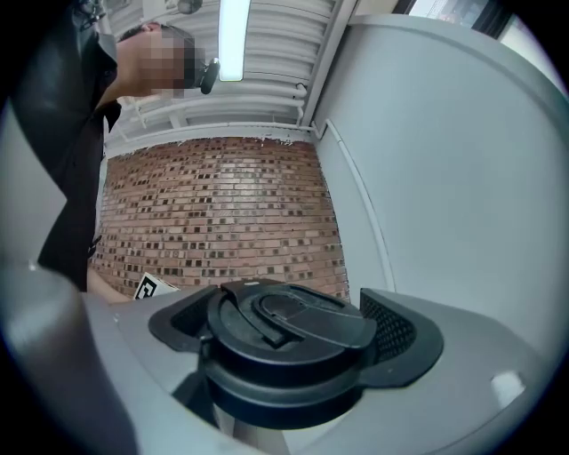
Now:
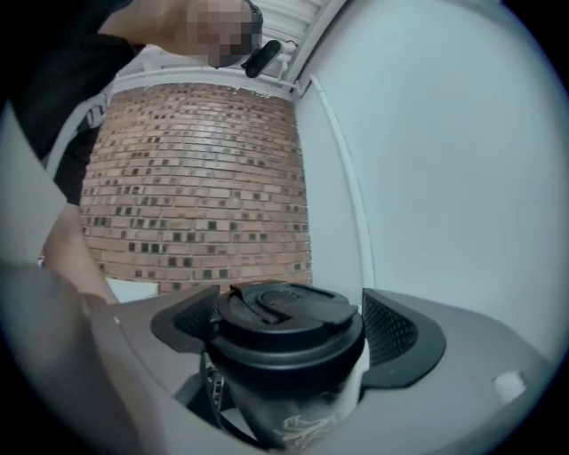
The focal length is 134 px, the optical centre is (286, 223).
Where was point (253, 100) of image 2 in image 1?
[280, 150]
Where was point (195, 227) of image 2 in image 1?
[258, 273]
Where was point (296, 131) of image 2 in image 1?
[322, 174]
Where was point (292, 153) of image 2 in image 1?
[322, 197]
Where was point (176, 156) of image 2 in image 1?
[231, 215]
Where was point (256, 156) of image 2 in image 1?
[294, 207]
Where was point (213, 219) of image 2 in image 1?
[271, 265]
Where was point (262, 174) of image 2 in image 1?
[302, 222]
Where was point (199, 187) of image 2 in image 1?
[256, 240]
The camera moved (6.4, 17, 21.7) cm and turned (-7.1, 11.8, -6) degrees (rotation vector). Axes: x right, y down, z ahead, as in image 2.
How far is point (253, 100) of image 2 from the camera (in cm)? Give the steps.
Same point in image 1: (280, 150)
Lens distortion: too large to triangulate
Depth by eye ≈ 92.1 cm
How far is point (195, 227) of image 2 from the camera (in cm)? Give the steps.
Same point in image 1: (258, 273)
Lens distortion: too large to triangulate
Depth by eye ≈ 58.6 cm
